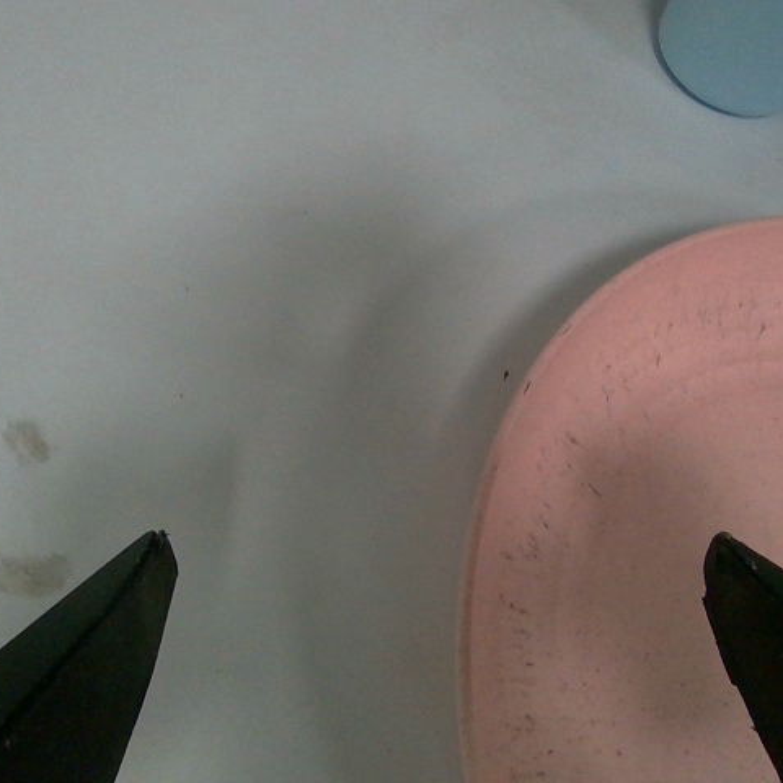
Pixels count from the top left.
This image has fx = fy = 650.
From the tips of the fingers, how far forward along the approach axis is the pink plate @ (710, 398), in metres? ~0.079 m
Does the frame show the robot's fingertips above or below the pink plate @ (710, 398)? below
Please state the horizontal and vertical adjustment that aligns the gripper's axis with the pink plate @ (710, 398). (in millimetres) 87 mm to the right and 20 mm down
